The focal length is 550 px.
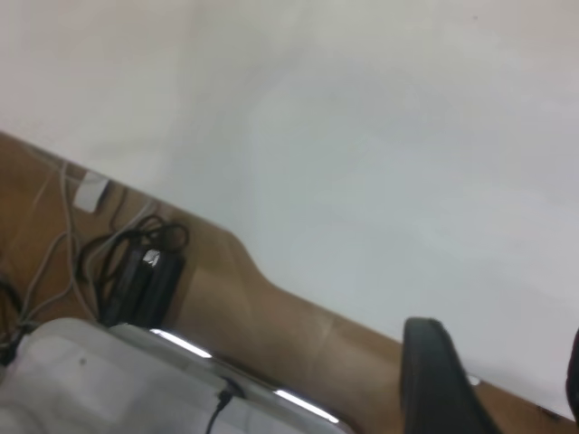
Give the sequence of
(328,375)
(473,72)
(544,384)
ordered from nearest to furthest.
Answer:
1. (544,384)
2. (473,72)
3. (328,375)

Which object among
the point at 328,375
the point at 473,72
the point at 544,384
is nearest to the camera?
the point at 544,384

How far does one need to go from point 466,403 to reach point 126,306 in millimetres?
1376

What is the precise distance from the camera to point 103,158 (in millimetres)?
466

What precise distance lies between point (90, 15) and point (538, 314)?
1.459 ft

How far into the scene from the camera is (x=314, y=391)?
1.343 metres

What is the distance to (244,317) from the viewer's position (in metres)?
1.404

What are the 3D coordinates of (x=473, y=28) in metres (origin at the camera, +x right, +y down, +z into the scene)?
(0.148, -0.152, 0.436)

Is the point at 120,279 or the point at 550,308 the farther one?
the point at 120,279

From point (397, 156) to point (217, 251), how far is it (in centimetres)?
107.0

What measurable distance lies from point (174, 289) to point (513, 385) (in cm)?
116.2

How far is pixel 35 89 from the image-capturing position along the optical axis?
1.615ft

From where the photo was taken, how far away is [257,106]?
0.453 m

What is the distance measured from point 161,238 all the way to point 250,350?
0.386 metres

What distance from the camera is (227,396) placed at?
69.2 centimetres

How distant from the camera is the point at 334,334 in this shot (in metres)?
1.359

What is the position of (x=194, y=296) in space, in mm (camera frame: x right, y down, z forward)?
(-234, 195, 1439)

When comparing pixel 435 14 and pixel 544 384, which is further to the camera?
pixel 435 14

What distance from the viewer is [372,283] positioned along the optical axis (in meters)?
0.405

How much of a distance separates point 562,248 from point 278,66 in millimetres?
258

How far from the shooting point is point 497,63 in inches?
16.79

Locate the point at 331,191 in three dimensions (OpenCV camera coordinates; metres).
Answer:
(0.036, -0.024, 0.426)
